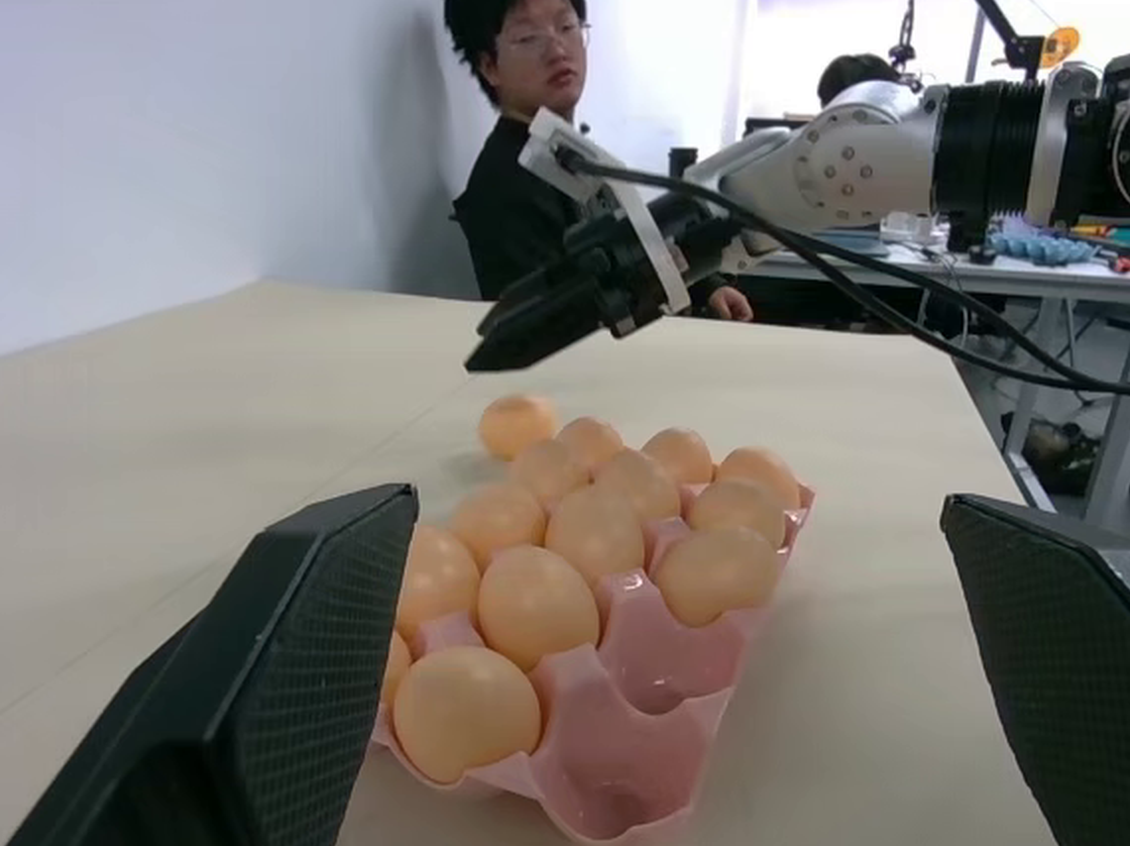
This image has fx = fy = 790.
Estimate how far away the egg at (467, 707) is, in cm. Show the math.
True span ~ 3.6 cm
Edge pixels: (398, 735), (529, 684)
Span in the image = sqrt((529 - 398)**2 + (735 - 684)**2) = 141 px
Distance = focal length * true span / span in the image = 790 * 3.6 / 141 = 20.2 cm
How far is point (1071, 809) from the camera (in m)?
0.074
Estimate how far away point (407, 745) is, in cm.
20.4
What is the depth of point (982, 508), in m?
0.097
